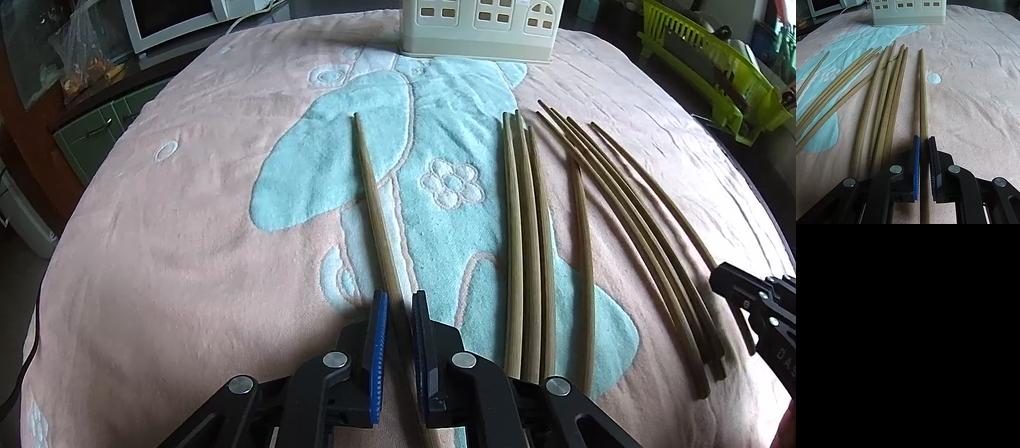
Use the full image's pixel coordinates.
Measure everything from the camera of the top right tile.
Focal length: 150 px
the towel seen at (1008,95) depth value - 0.16 m
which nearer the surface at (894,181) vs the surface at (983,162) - the surface at (894,181)
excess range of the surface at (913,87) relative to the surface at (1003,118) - 0.04 m
